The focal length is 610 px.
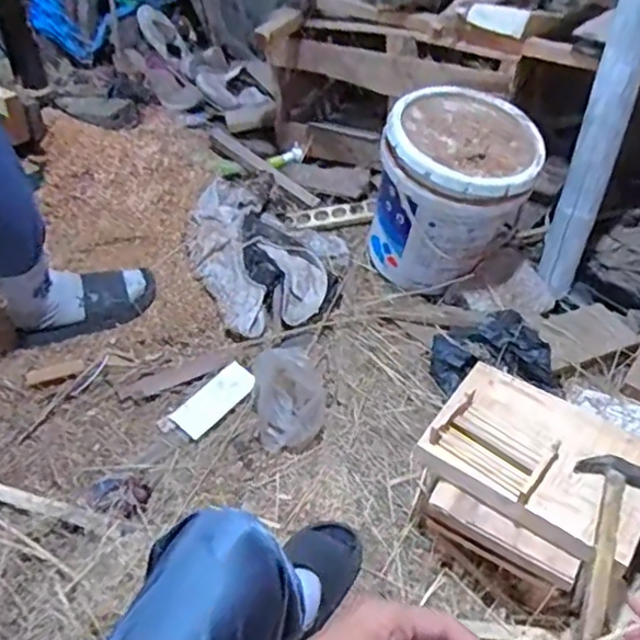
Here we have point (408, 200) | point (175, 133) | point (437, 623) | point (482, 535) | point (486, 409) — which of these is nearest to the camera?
point (437, 623)

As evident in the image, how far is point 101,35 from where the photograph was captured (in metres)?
1.929

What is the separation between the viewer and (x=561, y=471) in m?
0.817

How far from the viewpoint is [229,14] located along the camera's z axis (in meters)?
1.837

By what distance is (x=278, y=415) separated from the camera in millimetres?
1043

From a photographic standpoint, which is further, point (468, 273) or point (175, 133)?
point (175, 133)

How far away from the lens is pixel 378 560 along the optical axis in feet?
3.004

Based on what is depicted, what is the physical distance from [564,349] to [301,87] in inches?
37.65

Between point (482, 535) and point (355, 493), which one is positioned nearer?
point (482, 535)

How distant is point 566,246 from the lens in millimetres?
1231

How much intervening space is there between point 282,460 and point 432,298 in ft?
1.595

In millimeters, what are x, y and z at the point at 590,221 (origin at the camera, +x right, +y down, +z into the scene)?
(528, -192, 1194)

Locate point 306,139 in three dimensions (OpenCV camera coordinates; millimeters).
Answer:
(-35, -457, 1547)

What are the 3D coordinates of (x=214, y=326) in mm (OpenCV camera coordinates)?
(-211, 12, 1215)

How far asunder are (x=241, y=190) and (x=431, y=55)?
490mm

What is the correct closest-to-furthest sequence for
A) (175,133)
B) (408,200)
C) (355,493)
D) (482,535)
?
(482,535), (355,493), (408,200), (175,133)

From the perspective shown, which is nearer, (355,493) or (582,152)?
(355,493)

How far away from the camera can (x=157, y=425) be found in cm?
106.1

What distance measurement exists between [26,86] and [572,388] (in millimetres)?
1382

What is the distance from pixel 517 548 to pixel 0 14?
144.0 cm

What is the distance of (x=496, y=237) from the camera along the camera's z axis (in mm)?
1239

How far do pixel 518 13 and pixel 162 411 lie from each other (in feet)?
3.235

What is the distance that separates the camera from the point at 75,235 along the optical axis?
1.360 metres
